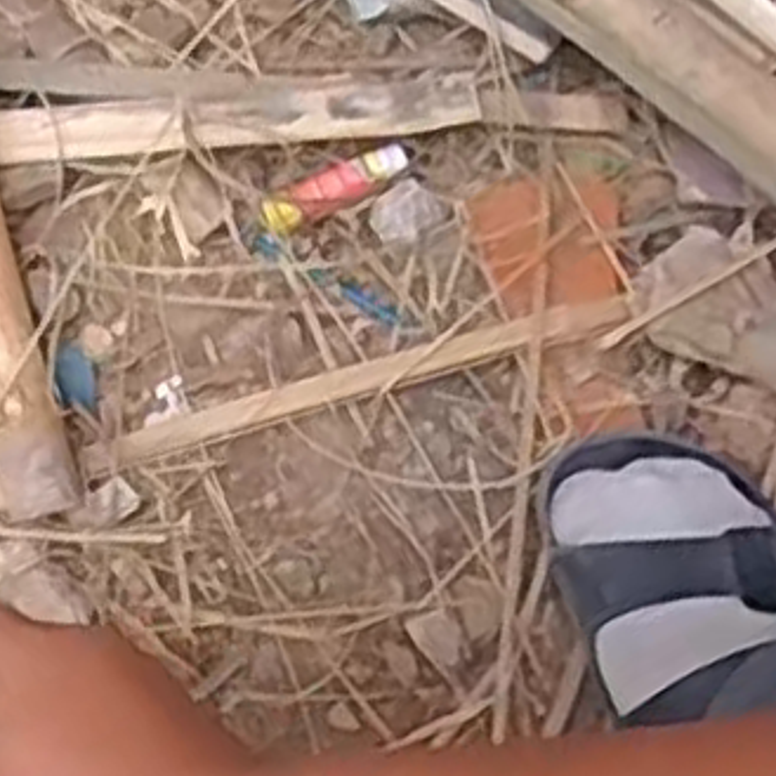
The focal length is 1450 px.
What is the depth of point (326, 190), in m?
0.696
